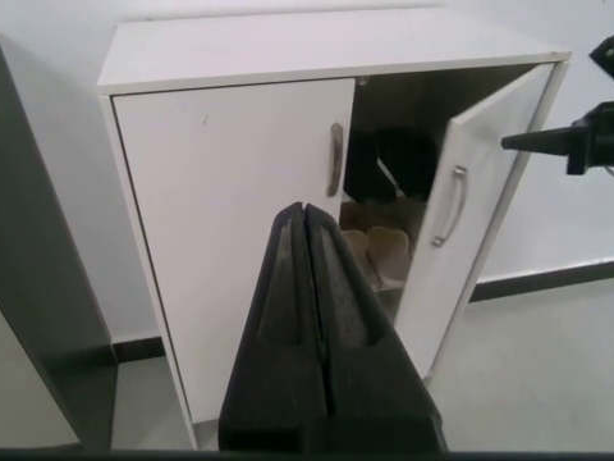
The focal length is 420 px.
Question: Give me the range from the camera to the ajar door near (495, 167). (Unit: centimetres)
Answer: Roughly 57.3 centimetres.

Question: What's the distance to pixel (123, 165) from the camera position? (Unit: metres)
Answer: Close to 0.416 metres.

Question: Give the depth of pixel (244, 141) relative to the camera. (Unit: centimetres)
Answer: Close to 44.0 centimetres.

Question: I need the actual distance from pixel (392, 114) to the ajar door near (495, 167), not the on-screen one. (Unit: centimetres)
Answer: I'd say 25.2 centimetres.

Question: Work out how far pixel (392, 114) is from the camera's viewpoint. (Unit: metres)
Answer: About 0.770 metres from the camera.

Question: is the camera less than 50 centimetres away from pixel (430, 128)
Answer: No.

